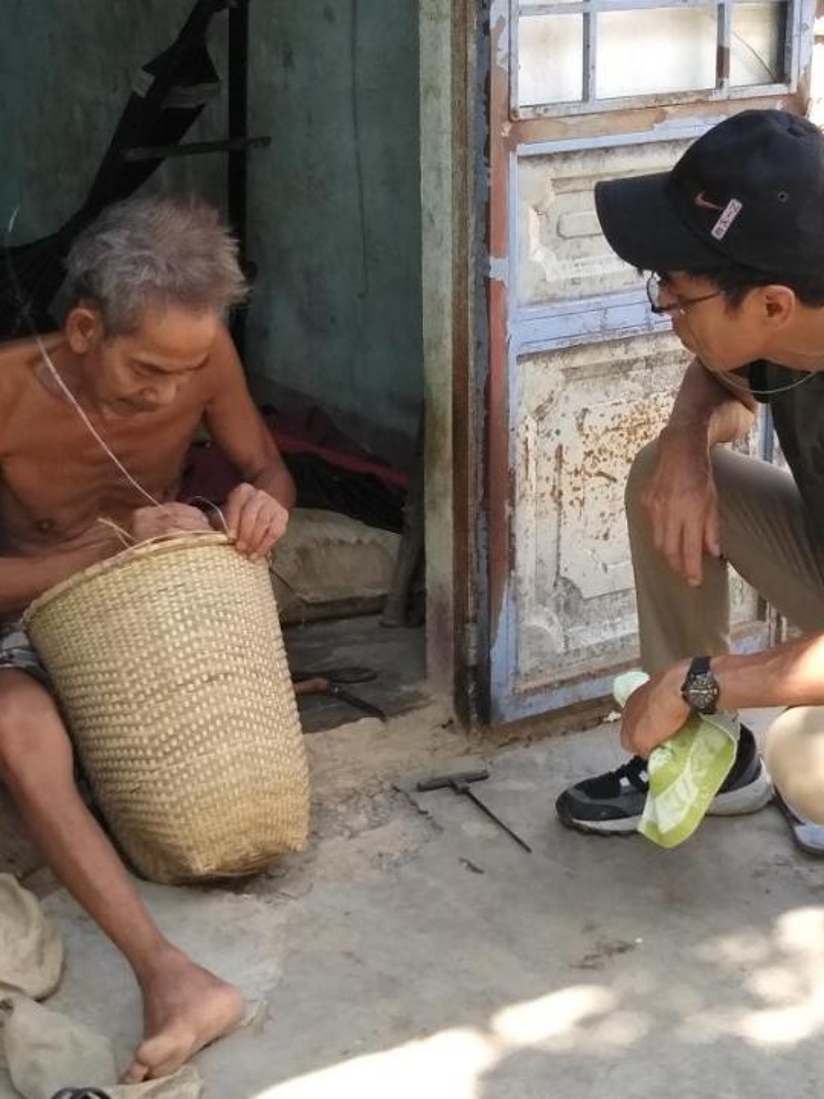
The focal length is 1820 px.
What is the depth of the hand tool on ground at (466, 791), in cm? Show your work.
Opposite edges: (413, 785), (533, 851)
True span ≈ 28.2 cm
Span in pixels = √((533 − 413)² + (851 − 785)²) = 137 px
Distance = focal length × true span ÷ span in pixels = 1820 × 28.2 ÷ 137 = 374.6 cm
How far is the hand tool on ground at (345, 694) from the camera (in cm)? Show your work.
Opposite edges: (293, 689), (387, 714)
True span ≈ 21.8 cm
Span in pixels = √((387 − 293)² + (714 − 689)²) = 97 px
Distance = focal length × true span ÷ span in pixels = 1820 × 21.8 ÷ 97 = 409.0 cm
